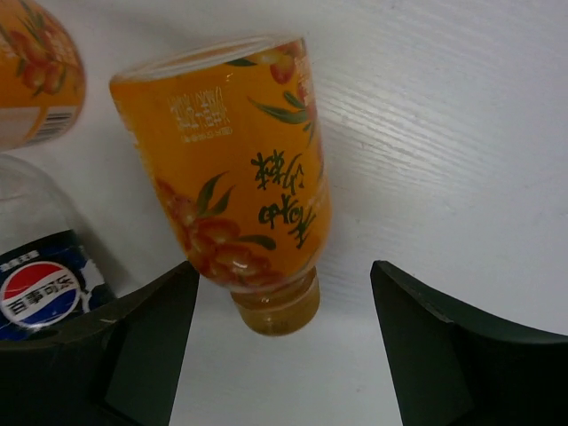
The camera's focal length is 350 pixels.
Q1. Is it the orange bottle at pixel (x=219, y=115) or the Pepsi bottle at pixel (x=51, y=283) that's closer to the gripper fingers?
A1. orange bottle

